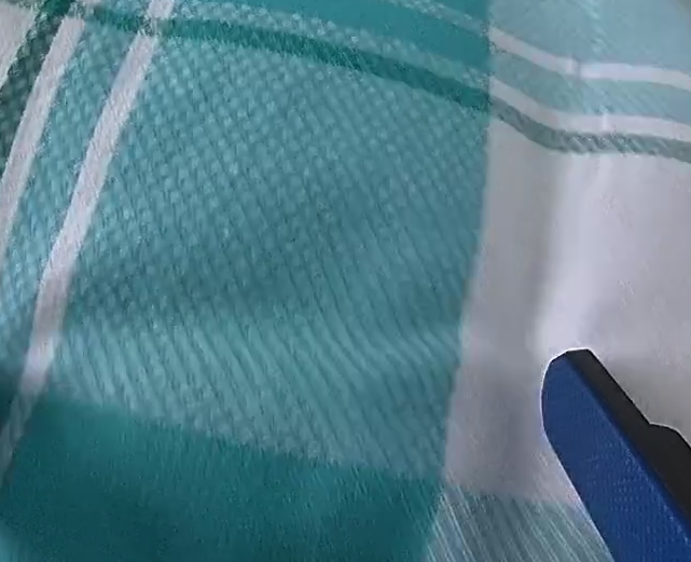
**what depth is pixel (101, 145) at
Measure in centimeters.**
11.3 cm

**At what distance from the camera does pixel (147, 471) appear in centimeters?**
9.9 cm

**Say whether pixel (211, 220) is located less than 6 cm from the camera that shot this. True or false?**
False

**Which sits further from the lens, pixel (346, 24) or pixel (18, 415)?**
Pixel (346, 24)

